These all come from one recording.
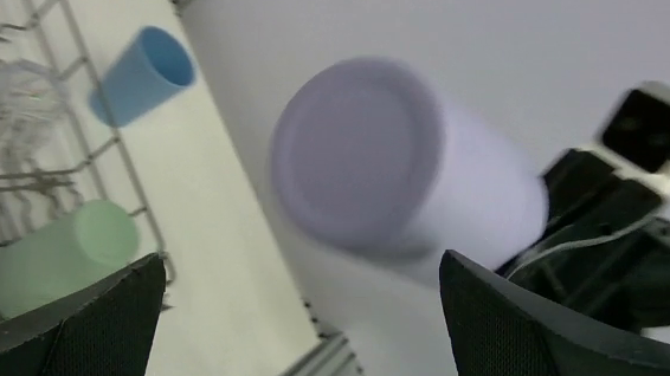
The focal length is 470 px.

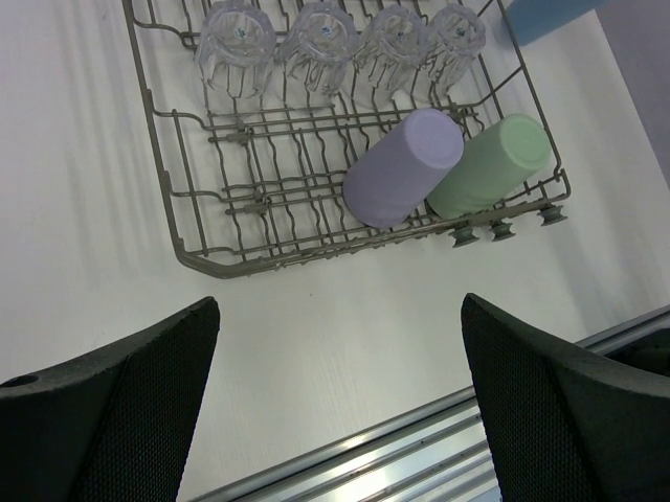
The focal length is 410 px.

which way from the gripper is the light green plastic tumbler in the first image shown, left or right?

left

